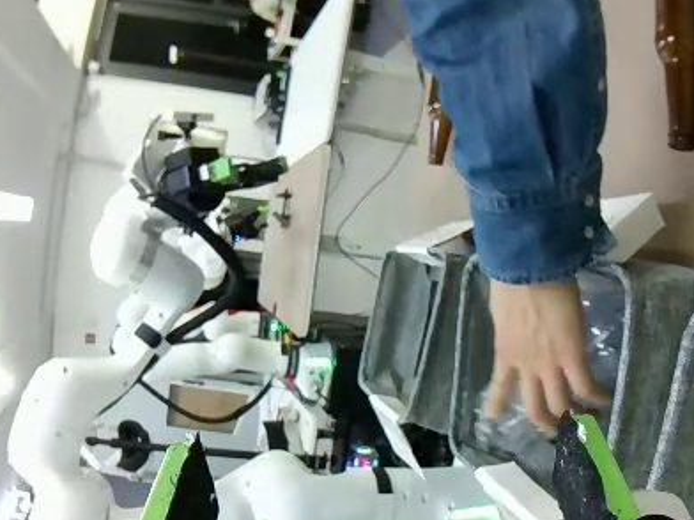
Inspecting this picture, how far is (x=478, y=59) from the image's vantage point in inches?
15.57

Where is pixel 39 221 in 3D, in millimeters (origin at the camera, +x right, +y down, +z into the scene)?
(-2397, -317, 4676)

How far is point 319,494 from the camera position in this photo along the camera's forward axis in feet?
3.066

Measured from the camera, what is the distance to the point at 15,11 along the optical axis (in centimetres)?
357.6

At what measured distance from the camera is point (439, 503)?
0.950 meters

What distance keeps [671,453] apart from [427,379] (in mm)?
397

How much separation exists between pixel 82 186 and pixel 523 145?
221.75 inches

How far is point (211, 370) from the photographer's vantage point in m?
2.103

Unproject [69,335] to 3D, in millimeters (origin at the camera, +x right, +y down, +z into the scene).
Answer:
(-2466, 648, 5382)

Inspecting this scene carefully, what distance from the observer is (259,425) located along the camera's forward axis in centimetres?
269.3

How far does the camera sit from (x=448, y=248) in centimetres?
86.6

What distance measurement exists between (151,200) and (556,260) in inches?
23.58

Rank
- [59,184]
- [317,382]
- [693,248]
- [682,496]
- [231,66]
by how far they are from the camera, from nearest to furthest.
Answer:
[682,496] < [693,248] < [317,382] < [59,184] < [231,66]

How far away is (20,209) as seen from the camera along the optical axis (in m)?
4.186

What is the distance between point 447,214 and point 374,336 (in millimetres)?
224

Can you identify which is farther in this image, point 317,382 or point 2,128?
point 2,128

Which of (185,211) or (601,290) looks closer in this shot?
(601,290)

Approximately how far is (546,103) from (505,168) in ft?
0.163

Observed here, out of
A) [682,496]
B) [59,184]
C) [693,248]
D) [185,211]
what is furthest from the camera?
[59,184]

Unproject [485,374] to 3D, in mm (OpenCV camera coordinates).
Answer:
(152, 125, 692)

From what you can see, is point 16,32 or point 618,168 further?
point 16,32

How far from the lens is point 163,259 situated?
89.6 cm

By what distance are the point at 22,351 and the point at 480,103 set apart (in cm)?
468.6
